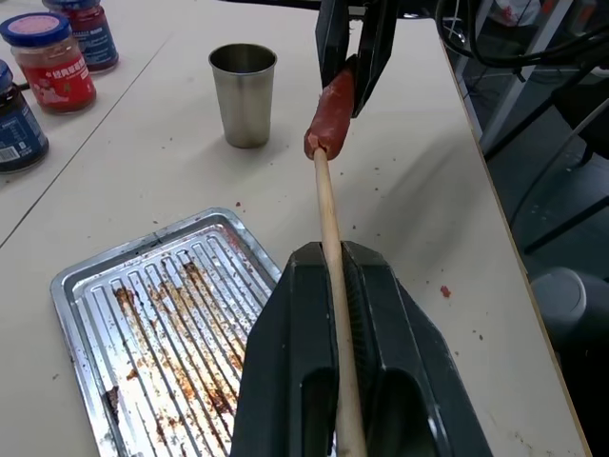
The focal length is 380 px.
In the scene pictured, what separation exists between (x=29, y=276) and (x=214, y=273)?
5.08 inches

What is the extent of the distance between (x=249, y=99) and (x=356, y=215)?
145 millimetres

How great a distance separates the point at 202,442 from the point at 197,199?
198 mm

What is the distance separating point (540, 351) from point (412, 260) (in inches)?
4.19

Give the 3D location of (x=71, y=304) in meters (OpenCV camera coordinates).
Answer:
(-0.151, 0.049, 0.241)

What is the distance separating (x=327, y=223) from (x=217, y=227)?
8.42 inches

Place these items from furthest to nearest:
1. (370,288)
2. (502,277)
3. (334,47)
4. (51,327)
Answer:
1. (502,277)
2. (51,327)
3. (334,47)
4. (370,288)

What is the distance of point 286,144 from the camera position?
0.394 metres

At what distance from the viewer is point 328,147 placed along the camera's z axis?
13.6 cm

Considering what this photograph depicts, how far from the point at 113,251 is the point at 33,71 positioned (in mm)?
250

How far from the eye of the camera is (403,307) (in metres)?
0.068

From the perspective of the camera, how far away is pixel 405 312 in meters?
0.067

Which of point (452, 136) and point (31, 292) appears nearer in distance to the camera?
point (31, 292)

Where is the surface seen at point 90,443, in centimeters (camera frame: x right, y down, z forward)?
(-10.9, 11.0, 18.9)

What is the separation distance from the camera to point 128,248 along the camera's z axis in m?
0.269

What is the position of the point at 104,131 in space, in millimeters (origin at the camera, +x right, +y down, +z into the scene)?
(-210, -104, 391)

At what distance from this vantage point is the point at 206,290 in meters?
0.260

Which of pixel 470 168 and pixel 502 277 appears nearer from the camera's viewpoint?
pixel 502 277

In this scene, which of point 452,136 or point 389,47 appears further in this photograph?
point 452,136

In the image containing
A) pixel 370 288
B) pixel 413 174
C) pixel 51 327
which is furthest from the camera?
pixel 413 174

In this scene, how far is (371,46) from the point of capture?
181 millimetres

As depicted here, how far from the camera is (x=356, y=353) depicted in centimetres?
6.9

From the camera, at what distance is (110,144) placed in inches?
14.85
